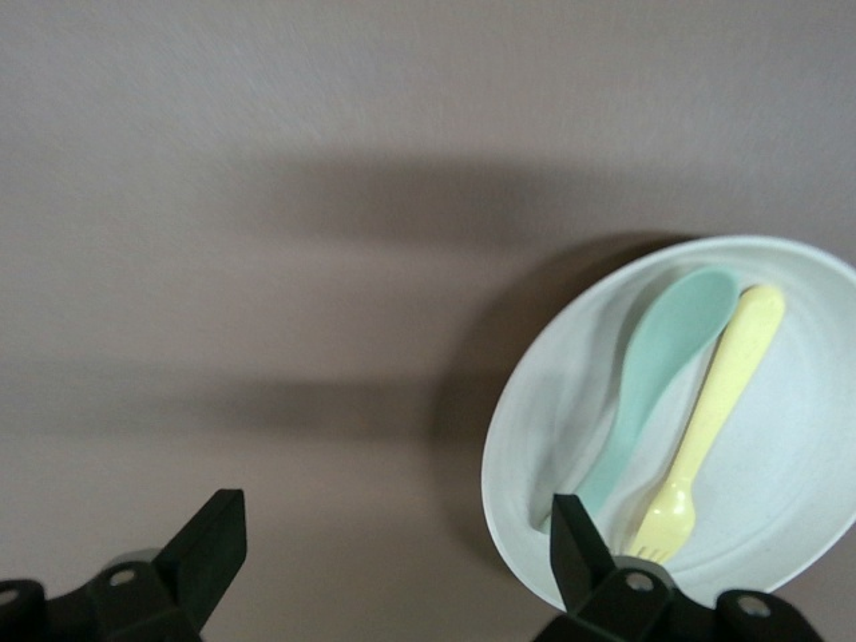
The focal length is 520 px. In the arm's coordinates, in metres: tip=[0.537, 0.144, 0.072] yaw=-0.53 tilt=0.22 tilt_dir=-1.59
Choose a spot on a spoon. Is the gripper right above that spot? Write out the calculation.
Spoon: at (648, 375)
Going straight down, the gripper lands at: (390, 416)
Error right in the image ≈ 0.114 m
Error up in the image ≈ 0.018 m
Image right, in the arm's axes = (cos(yaw), sin(yaw)) = (cos(-0.53), sin(-0.53)) = (0.863, -0.506)
Image up, in the arm's axes = (-sin(yaw), cos(yaw)) = (0.506, 0.863)
Move = error right · image right + error up · image up = 0.114 · (0.863, -0.506) + 0.018 · (0.506, 0.863) = (0.107, -0.042) m
Target = tip + move = (0.537, 0.144) + (0.107, -0.042) = (0.644, 0.102) m
Distance to move = √(0.107² + (-0.042)²) = 0.115 m
Lined up (within 0.02 m)? 0.115 ≥ 0.02, so no
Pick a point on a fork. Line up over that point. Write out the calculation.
Fork: at (701, 428)
Going straight down, the gripper lands at: (390, 416)
Error right in the image ≈ 0.149 m
Error up in the image ≈ -0.015 m
Image right, in the arm's axes = (cos(yaw), sin(yaw)) = (cos(-0.53), sin(-0.53)) = (0.863, -0.506)
Image up, in the arm's axes = (-sin(yaw), cos(yaw)) = (0.506, 0.863)
Move = error right · image right + error up · image up = 0.149 · (0.863, -0.506) + (-0.015) · (0.506, 0.863) = (0.121, -0.088) m
Target = tip + move = (0.537, 0.144) + (0.121, -0.088) = (0.658, 0.056) m
Distance to move = √(0.121² + (-0.088)²) = 0.150 m
Lined up before the move (within 0.02 m)? 0.150 ≥ 0.02, so no
